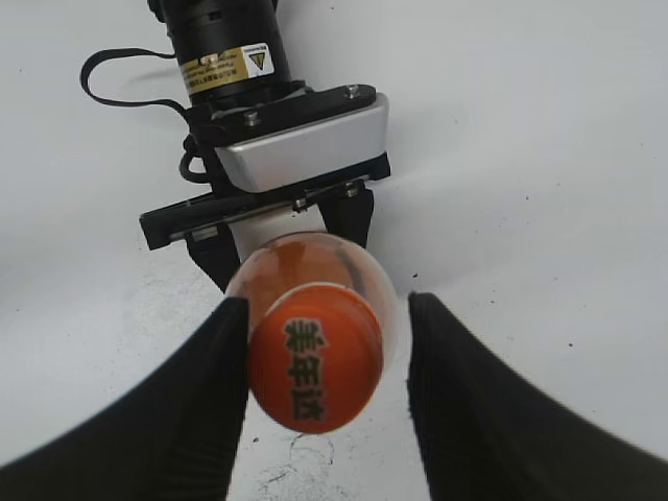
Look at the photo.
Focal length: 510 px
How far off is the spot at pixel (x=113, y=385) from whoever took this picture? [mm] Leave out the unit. 339
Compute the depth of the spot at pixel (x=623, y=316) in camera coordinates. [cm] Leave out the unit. 36.1
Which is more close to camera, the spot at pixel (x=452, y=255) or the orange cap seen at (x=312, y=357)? orange cap seen at (x=312, y=357)
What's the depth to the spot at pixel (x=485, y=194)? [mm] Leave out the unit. 360
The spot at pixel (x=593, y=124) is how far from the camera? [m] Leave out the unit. 0.366
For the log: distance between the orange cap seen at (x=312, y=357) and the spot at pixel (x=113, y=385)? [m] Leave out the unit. 0.282
